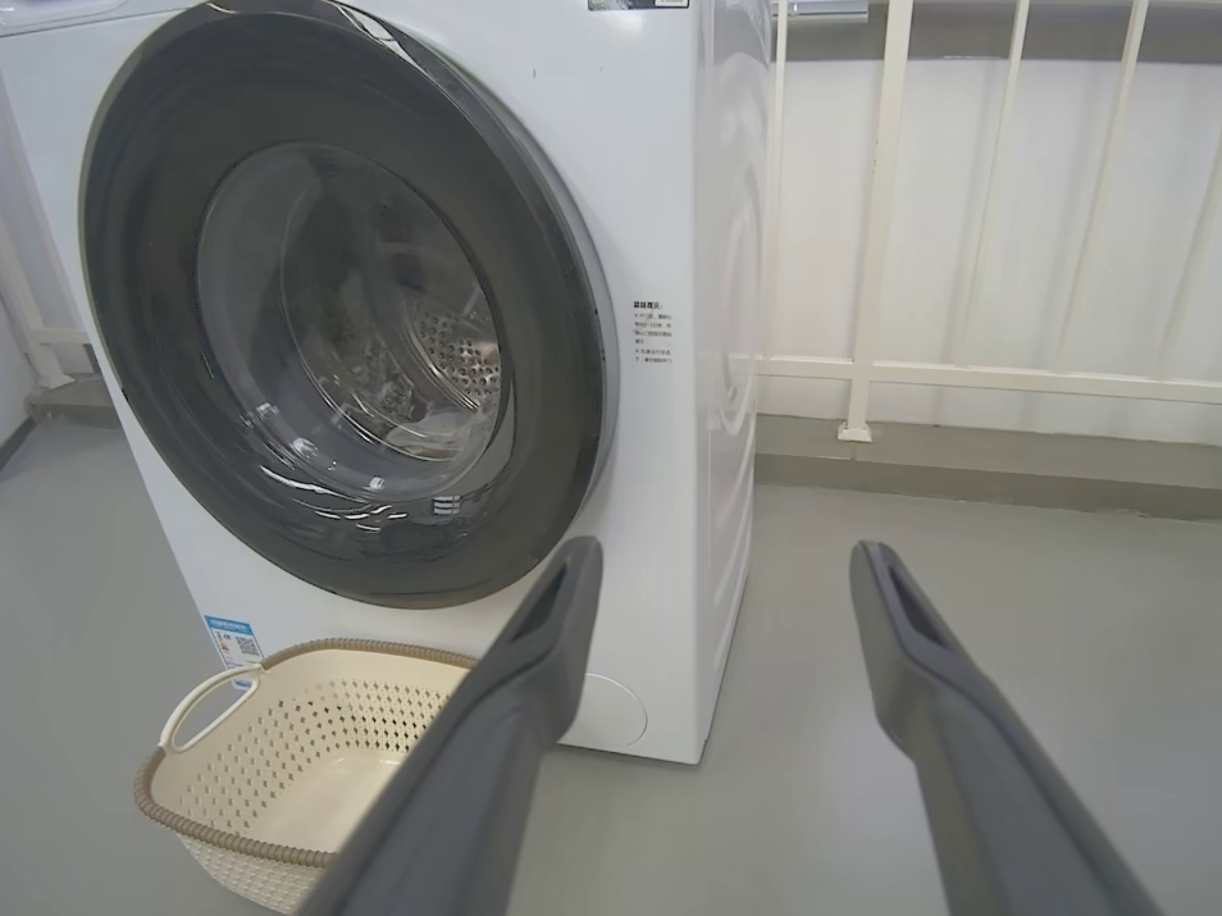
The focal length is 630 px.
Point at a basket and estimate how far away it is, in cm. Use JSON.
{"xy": [265, 785], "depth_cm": 58.8}
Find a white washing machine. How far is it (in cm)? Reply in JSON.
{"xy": [528, 341], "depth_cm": 44.6}
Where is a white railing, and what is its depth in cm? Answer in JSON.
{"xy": [1125, 386], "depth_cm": 117.8}
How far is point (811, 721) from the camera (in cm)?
70.9
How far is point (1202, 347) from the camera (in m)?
1.163
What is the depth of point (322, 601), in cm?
62.6
